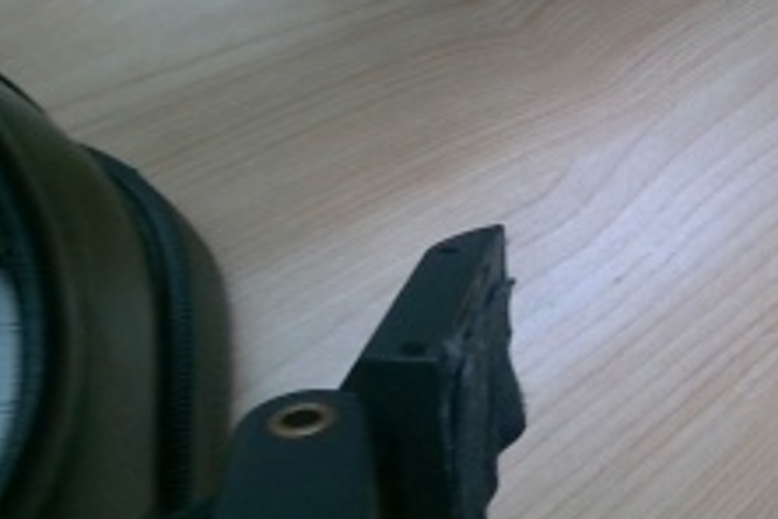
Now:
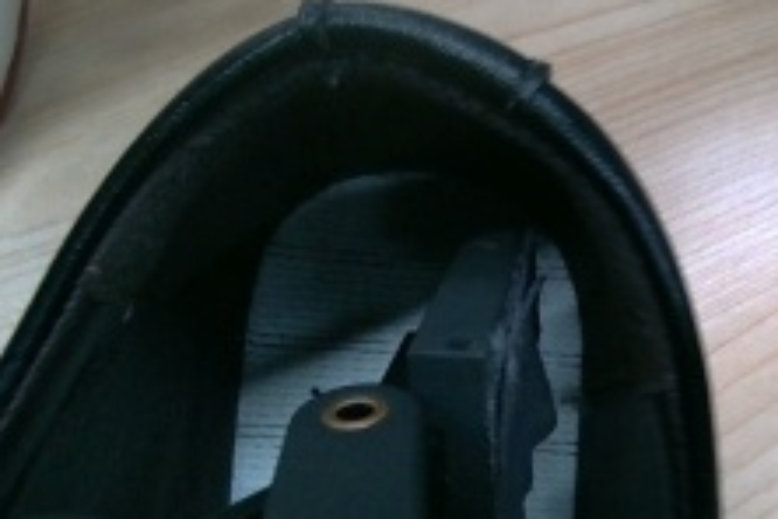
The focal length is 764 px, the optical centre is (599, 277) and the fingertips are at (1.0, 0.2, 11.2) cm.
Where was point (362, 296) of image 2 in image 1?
out of view
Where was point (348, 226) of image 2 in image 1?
out of view
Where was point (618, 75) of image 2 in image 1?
[247, 98]
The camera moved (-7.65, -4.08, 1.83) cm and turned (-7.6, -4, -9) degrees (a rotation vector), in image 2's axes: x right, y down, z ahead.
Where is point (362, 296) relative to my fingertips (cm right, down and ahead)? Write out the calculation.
Match in image 1: out of view, so can't triangulate
Depth by eye ≈ 12.6 cm
Right of the camera = (x − centre x) × depth ÷ focal length = (362 − 599) × 12.6 ÷ 764 = -3.9 cm
Down from the camera = (y − centre y) × depth ÷ focal length = (296 − 277) × 12.6 ÷ 764 = 0.3 cm
From the fingertips = (right, down, depth) − fingertips = (-3.9, 0.3, 12.6) − (1.0, 0.2, 11.2) = (-4.9, 0.1, 1.4) cm
Is that point where the fingertips would close? maybe
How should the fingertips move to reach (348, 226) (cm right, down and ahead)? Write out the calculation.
Match in image 1: out of view, so can't triangulate
Depth by eye ≈ 12.5 cm
Right of the camera = (x − centre x) × depth ÷ focal length = (348 − 599) × 12.5 ÷ 764 = -4.1 cm
Down from the camera = (y − centre y) × depth ÷ focal length = (226 − 277) × 12.5 ÷ 764 = -0.8 cm
From the fingertips = (right, down, depth) − fingertips = (-4.1, -0.8, 12.5) − (1.0, 0.2, 11.2) = (-5.1, -1.0, 1.3) cm
Is that point where the fingertips would close? no
